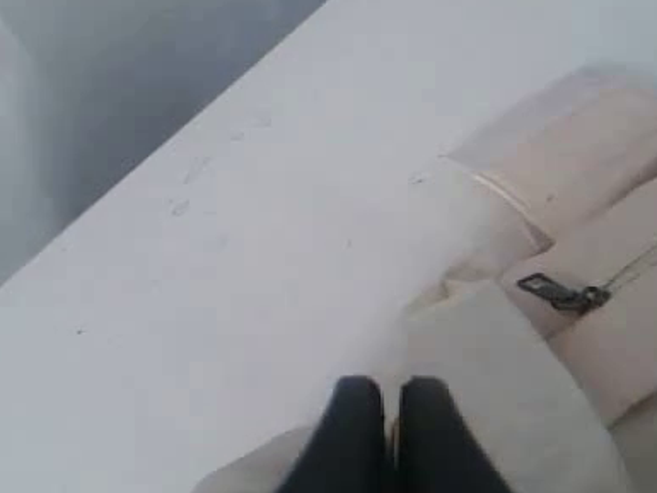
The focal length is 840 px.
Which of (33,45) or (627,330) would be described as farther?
(33,45)

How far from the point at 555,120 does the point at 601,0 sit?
106 millimetres

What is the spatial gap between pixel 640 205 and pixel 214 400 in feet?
0.617

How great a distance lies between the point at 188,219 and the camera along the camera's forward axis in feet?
1.358

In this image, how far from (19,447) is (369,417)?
31.7cm

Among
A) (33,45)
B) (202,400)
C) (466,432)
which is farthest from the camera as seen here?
(33,45)

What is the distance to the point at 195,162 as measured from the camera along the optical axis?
43.7 cm

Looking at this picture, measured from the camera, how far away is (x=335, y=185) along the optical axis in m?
0.408

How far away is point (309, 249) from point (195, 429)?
0.092 metres

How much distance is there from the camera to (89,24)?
445 mm

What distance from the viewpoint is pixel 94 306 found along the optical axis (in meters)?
0.406

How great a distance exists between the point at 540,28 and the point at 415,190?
13.3cm

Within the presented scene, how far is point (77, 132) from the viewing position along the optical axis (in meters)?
0.472

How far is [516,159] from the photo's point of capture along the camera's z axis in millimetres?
382

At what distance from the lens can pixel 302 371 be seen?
13.77 inches

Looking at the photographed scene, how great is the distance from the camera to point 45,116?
0.452 m

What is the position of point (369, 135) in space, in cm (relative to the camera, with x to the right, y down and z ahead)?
(2.1, -5.7, 42.5)

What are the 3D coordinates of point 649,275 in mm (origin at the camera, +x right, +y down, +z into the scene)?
(105, 10, 272)

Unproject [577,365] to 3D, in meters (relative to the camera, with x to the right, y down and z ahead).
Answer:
(0.076, 0.037, 0.256)

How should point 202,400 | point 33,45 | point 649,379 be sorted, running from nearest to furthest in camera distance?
point 649,379 → point 202,400 → point 33,45

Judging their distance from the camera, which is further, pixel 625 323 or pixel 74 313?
pixel 74 313

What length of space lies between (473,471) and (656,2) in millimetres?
426

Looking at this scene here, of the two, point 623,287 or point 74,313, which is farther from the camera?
point 74,313
